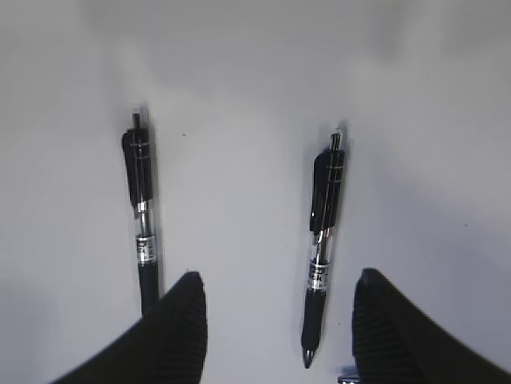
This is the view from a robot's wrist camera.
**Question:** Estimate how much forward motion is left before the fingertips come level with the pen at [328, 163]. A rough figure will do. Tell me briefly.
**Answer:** Estimated 112 mm.

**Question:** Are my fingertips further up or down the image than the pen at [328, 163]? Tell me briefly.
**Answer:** In the image, the fingertips appear further down.

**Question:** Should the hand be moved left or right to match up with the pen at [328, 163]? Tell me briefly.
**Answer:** Right, no doubt.

